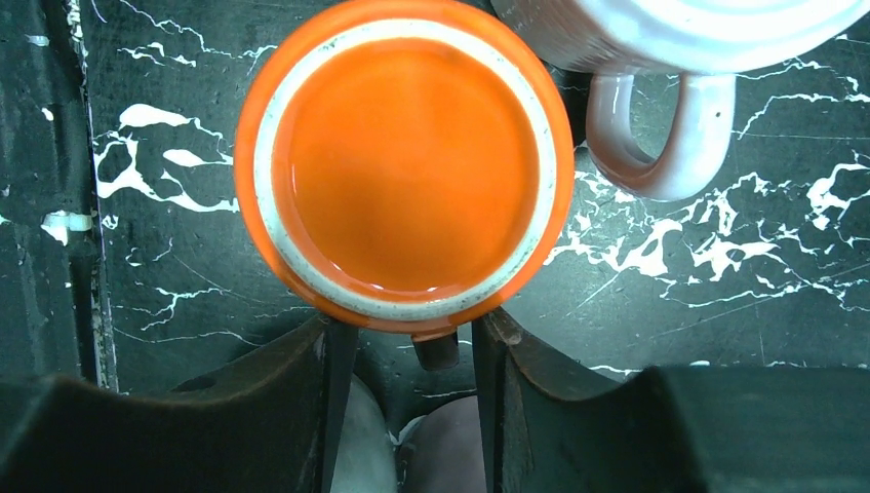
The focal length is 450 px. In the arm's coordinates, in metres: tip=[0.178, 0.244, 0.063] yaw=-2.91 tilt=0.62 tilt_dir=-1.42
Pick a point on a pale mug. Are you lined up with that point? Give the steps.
Pale mug: at (666, 30)
Where the gripper would land, going straight down: (412, 303)
Offset right in the image ~ 0.056 m
Offset up in the image ~ 0.077 m
Image right, in the arm's axes = (cos(yaw), sin(yaw)) = (cos(-2.91), sin(-2.91)) = (-0.973, -0.230)
Image up, in the arm's axes = (-sin(yaw), cos(yaw)) = (0.230, -0.973)
Move = offset right * image right + offset up * image up = 0.056 * (-0.973, -0.230) + 0.077 * (0.230, -0.973) = (-0.037, -0.088) m
New position = tip + move = (0.178, 0.244) + (-0.037, -0.088) = (0.141, 0.156) m
Distance to move = sqrt((-0.037)**2 + (-0.088)**2) = 0.095 m
Lined up (within 0.02 m)? 0.095 >= 0.02, so no
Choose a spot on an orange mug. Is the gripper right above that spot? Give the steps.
Orange mug: at (405, 169)
Where the gripper would land, going straight down: (412, 303)
Offset right in the image ~ -0.001 m
Offset up in the image ~ 0.047 m
Image right, in the arm's axes = (cos(yaw), sin(yaw)) = (cos(-2.91), sin(-2.91)) = (-0.973, -0.230)
Image up, in the arm's axes = (-sin(yaw), cos(yaw)) = (0.230, -0.973)
Move = offset right * image right + offset up * image up = -0.001 * (-0.973, -0.230) + 0.047 * (0.230, -0.973) = (0.012, -0.046) m
New position = tip + move = (0.178, 0.244) + (0.012, -0.046) = (0.190, 0.198) m
Distance to move = sqrt(0.012**2 + (-0.046)**2) = 0.048 m
Lined up (within 0.02 m)? 0.048 >= 0.02, so no
